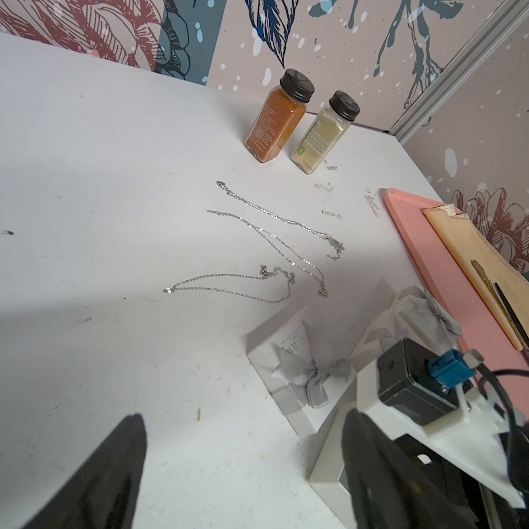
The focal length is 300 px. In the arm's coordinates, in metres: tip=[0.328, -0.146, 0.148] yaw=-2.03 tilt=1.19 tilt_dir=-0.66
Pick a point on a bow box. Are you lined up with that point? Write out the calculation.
Bow box: pixel (305, 382)
Spot straight below the gripper: (151, 469)
Offset right in the picture ≈ 0.108 m
Offset up in the picture ≈ 0.057 m
Picture right, in the arm's axes = (cos(yaw), sin(yaw)) = (cos(-2.03), sin(-2.03)) = (-0.443, -0.896)
Picture up, in the arm's axes = (-sin(yaw), cos(yaw)) = (0.896, -0.443)
Move = offset right × picture right + offset up × picture up = 0.108 × (-0.443, -0.896) + 0.057 × (0.896, -0.443) = (0.003, -0.122) m
Target = tip + move = (0.328, -0.146) + (0.003, -0.122) = (0.331, -0.268) m
Length of the move = √(0.003² + (-0.122)²) = 0.122 m
Lined up (within 0.02 m)? 0.122 ≥ 0.02, so no
